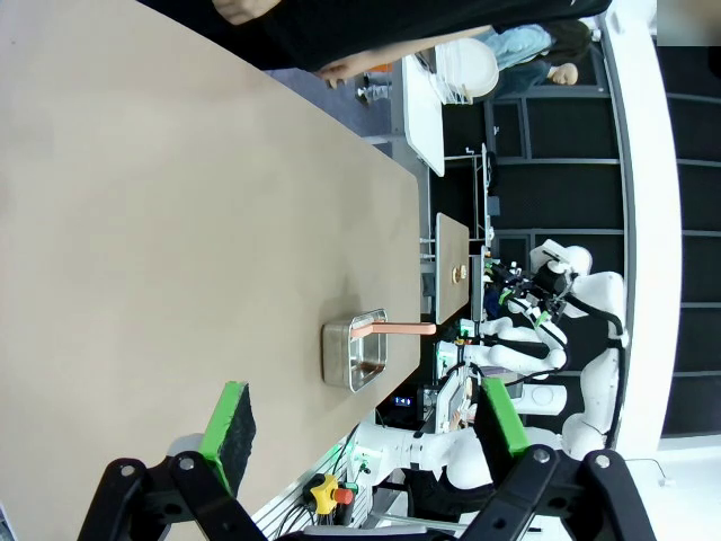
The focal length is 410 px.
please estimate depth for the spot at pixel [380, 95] Looks like 3393 millimeters.
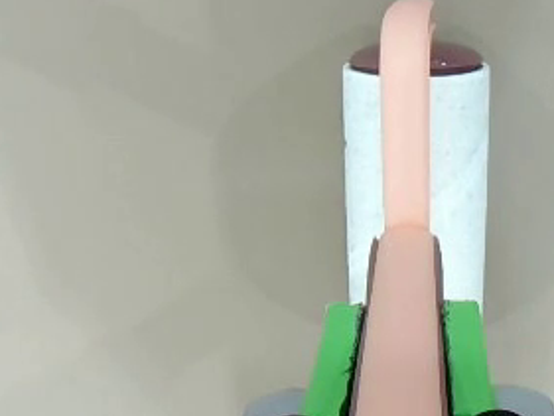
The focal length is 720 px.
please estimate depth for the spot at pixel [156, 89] Looks like 233 millimeters.
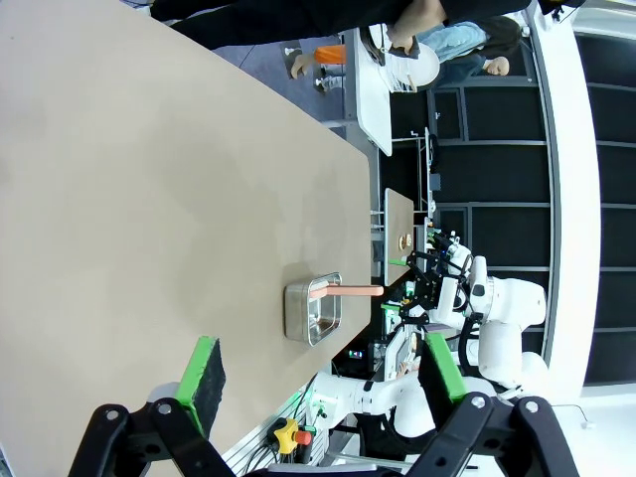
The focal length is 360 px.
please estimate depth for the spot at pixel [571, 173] Looks like 3534 millimeters.
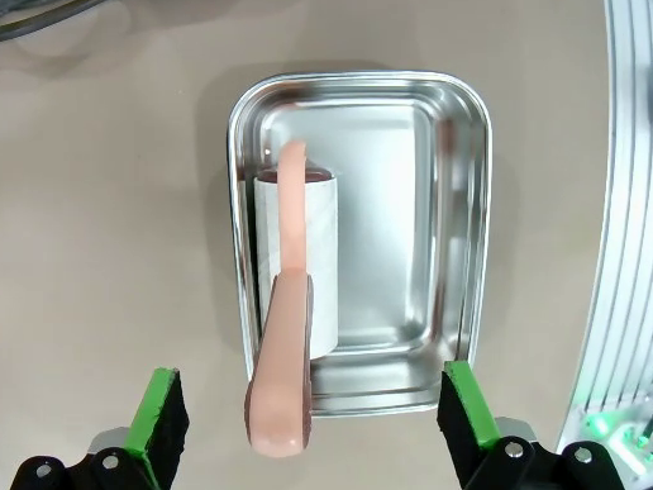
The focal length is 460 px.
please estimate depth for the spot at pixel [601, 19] Looks like 246 millimeters.
